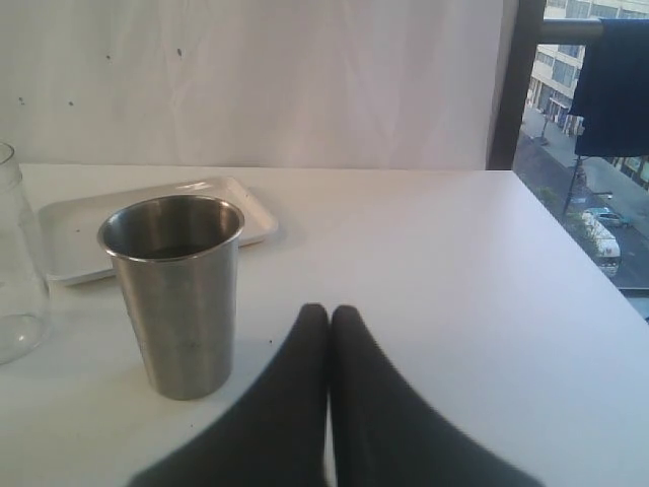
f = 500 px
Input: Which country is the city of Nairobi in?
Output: Kenya
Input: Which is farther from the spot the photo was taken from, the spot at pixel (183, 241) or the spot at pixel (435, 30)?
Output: the spot at pixel (435, 30)
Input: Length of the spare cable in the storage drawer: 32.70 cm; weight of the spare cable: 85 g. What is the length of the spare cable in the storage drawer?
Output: The spare cable is 32.70 cm long.
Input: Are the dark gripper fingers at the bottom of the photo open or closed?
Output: Closed, or very nearly
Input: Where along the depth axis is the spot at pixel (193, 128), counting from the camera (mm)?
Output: 732mm
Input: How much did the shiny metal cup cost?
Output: The photo doesn't show what the metal cup cost, so I can't tell.
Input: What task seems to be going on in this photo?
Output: Probably handling tableware, but it's unclear
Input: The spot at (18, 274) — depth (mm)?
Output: 377mm
